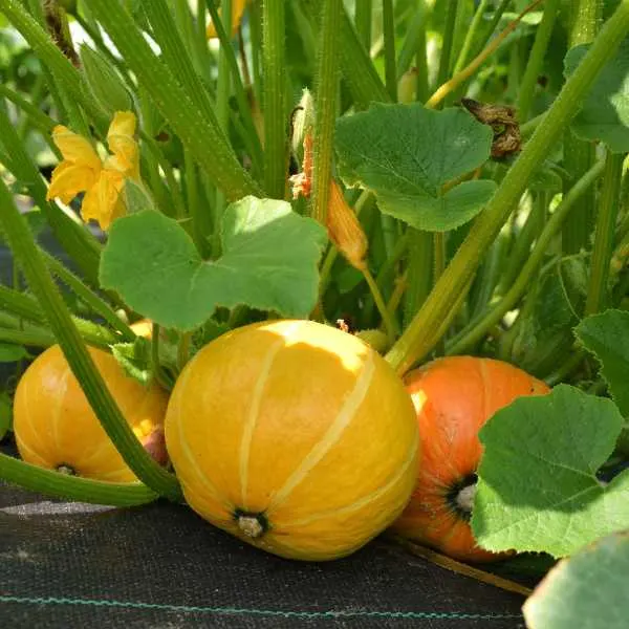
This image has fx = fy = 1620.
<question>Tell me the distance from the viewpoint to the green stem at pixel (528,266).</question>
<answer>1.46m</answer>
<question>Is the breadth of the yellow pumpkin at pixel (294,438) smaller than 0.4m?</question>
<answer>Yes</answer>
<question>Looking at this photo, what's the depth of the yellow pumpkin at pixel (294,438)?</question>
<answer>1.22m</answer>
